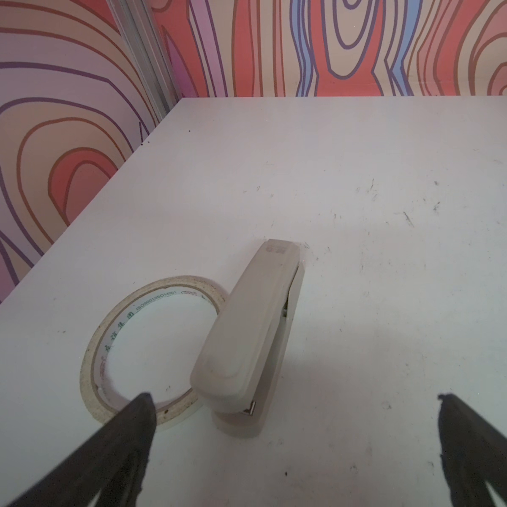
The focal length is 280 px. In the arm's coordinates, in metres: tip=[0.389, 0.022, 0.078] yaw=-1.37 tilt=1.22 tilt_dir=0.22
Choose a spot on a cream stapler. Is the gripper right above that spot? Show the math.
Cream stapler: pixel (254, 333)
Where the gripper would land: (302, 452)
Error right in the picture ≈ -0.021 m
Error up in the picture ≈ 0.039 m
Picture right, in the arm's axes = (cos(yaw), sin(yaw)) = (cos(-1.37), sin(-1.37)) = (0.199, -0.980)
Picture up, in the arm's axes = (-sin(yaw), cos(yaw)) = (0.980, 0.199)
Move = error right × picture right + error up × picture up = -0.021 × (0.199, -0.980) + 0.039 × (0.980, 0.199) = (0.034, 0.028) m
Goal = tip + move = (0.389, 0.022) + (0.034, 0.028) = (0.423, 0.050) m
Distance to move = √(0.034² + 0.028²) = 0.044 m
Lined up (within 0.02 m)? 0.044 ≥ 0.02, so no
